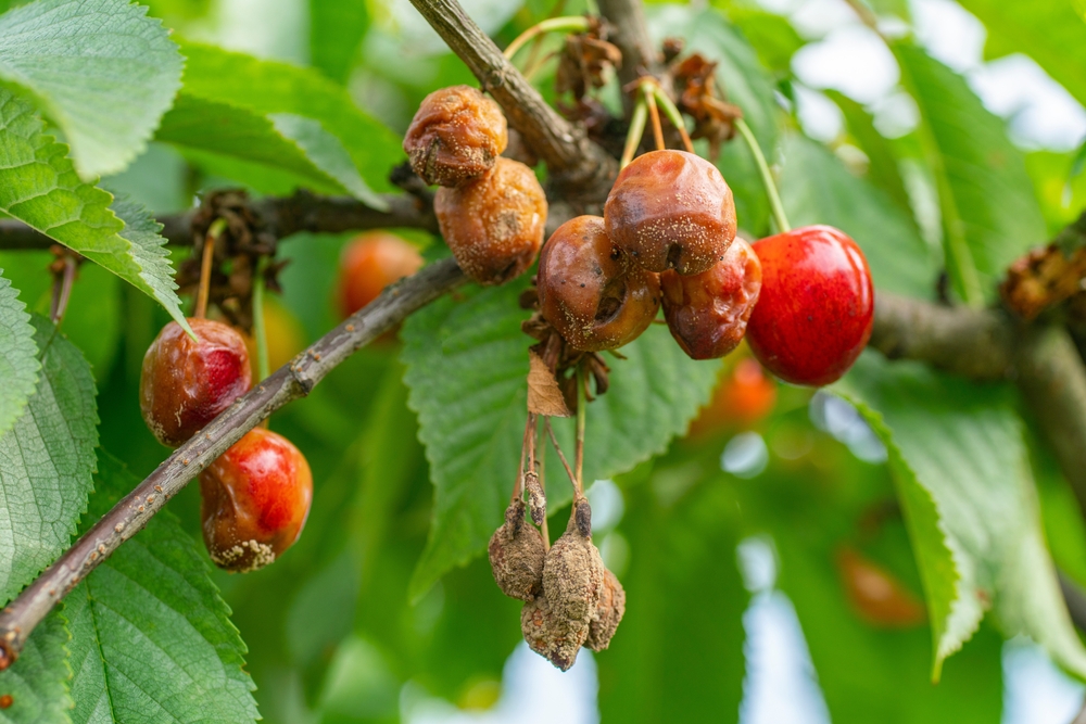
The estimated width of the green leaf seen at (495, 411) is 54 mm.
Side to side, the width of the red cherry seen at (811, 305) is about 17 mm.
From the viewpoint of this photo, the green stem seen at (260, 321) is 231 mm away.
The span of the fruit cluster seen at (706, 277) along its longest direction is 46 mm.
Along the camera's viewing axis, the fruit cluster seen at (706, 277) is 192 mm out.
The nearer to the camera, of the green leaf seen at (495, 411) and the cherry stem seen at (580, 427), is the cherry stem.
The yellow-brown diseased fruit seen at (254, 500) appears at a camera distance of 203 mm.
